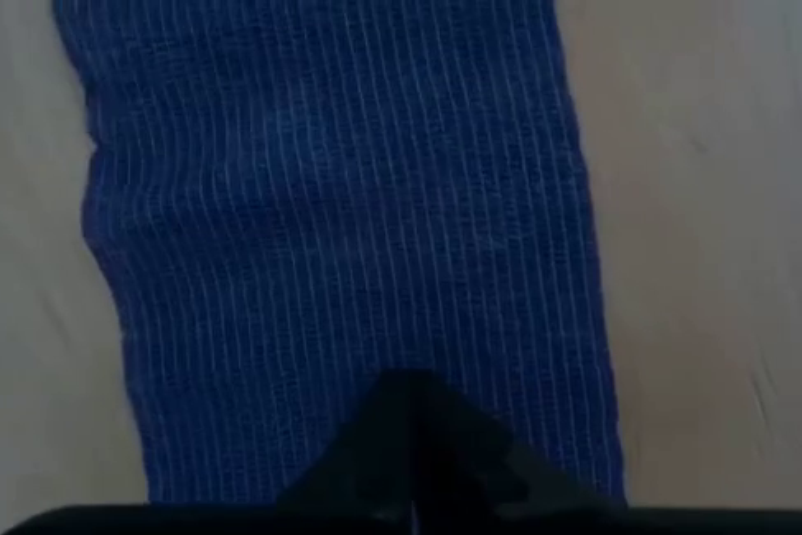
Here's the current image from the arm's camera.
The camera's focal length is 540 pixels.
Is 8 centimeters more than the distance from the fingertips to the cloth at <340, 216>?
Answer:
yes
